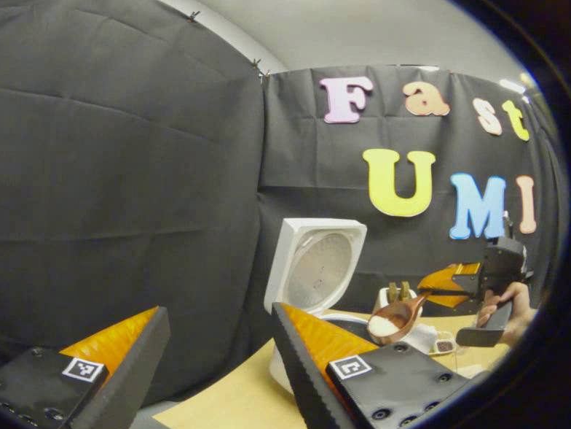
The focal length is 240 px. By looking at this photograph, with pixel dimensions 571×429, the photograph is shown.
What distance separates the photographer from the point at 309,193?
3.861ft

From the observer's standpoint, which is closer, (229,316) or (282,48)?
(229,316)

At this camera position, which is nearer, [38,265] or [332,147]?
[38,265]

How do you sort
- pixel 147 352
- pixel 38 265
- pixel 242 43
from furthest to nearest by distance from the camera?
1. pixel 242 43
2. pixel 38 265
3. pixel 147 352

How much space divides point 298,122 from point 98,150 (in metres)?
1.068

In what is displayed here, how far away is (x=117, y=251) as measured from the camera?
550mm

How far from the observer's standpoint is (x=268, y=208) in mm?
1239

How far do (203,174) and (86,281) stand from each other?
64.7 centimetres

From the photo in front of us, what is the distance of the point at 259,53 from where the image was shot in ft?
7.855

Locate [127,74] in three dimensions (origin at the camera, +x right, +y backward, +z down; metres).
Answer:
(-0.470, -0.489, -0.528)

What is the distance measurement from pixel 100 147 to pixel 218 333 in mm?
1075

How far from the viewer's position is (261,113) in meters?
1.318

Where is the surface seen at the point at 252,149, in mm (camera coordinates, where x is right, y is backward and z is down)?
(-170, -1224, -406)

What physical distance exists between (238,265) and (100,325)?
0.731 metres

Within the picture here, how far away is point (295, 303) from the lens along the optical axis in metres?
0.526

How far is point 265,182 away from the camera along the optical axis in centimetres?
126.4

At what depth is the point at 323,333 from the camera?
113 millimetres

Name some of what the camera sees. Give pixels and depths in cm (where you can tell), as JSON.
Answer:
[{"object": "chopstick holder", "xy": [394, 298], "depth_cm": 67.3}, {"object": "table", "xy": [234, 415]}]
